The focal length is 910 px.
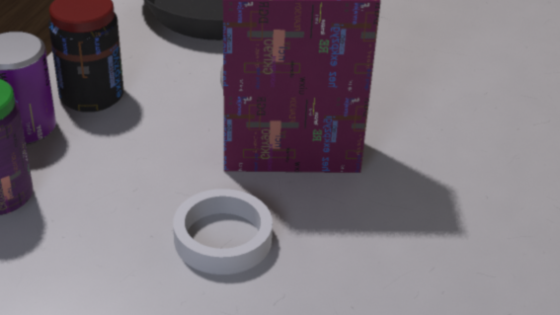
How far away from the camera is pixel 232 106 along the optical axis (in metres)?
0.943

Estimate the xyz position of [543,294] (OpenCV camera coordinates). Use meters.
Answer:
(0.248, 0.129, 0.875)

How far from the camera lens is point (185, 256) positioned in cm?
88.4

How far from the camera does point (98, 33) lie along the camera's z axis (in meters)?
1.010

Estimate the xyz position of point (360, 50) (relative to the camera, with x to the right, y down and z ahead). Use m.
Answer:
(0.079, -0.105, 0.904)

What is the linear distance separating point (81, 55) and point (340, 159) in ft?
1.029

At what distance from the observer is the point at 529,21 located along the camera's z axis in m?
1.271

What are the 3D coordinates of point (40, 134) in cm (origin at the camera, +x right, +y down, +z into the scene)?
(-27.3, -2.6, 102.0)

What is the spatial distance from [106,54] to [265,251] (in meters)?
0.311

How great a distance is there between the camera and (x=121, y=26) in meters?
1.230

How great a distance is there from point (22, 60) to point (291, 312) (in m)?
0.395

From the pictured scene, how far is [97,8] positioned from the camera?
1018 millimetres

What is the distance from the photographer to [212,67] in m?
1.158

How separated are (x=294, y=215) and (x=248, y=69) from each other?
0.524 feet

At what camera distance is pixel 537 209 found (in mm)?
968

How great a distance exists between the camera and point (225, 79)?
0.921m
